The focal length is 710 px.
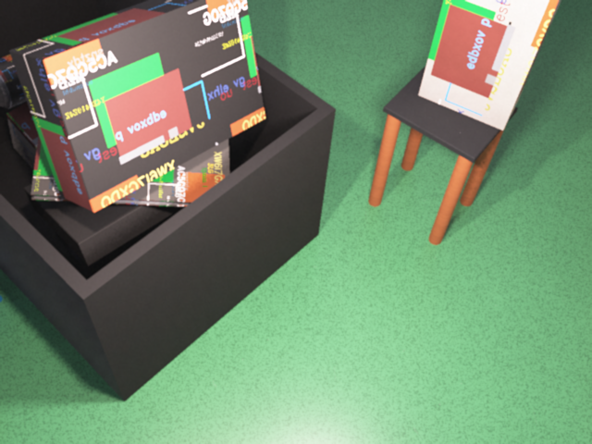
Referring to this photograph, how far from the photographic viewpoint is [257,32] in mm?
1078

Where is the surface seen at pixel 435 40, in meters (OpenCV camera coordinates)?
(0.140, -0.183, 0.710)

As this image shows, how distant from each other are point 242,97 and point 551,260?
0.433 metres

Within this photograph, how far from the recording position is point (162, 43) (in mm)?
623

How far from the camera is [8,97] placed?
77.6 cm

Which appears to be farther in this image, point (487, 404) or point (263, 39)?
point (263, 39)

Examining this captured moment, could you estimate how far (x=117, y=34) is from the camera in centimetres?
58.8

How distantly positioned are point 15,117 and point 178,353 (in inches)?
13.26

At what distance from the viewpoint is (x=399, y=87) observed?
3.364 ft

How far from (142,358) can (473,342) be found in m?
0.364

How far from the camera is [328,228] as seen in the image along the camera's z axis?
2.874 feet

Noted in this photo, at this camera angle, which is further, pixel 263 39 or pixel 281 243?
pixel 263 39

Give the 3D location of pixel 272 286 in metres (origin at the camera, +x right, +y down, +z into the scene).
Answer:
(-0.028, 0.075, 0.824)

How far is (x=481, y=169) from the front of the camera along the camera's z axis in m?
0.846

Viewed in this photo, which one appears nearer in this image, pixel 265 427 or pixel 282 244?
pixel 265 427

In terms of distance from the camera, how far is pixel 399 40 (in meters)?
1.085

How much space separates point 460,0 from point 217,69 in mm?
238
